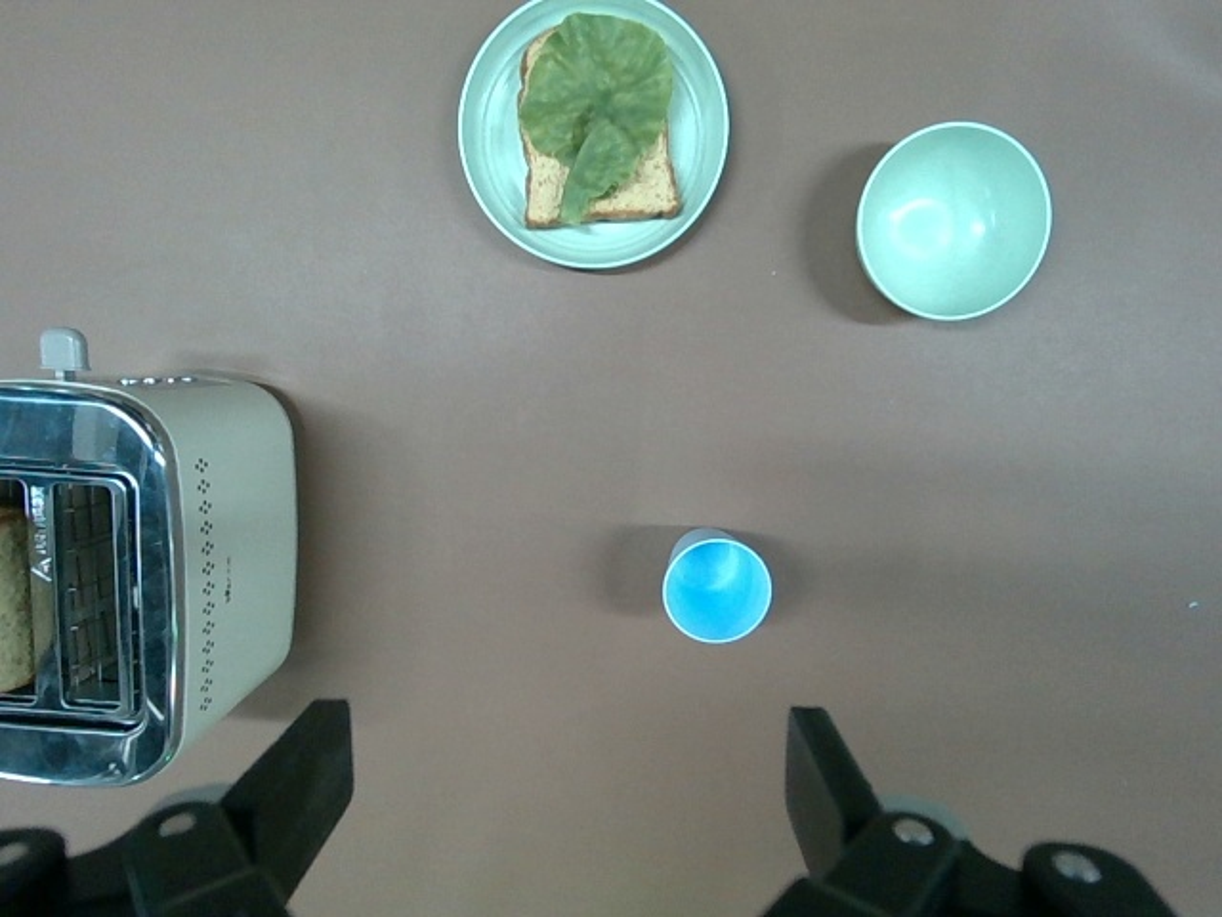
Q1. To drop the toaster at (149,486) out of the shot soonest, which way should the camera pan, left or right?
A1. right

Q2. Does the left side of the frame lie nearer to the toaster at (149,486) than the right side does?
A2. yes

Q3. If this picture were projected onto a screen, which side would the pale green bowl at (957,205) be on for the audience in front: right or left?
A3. right

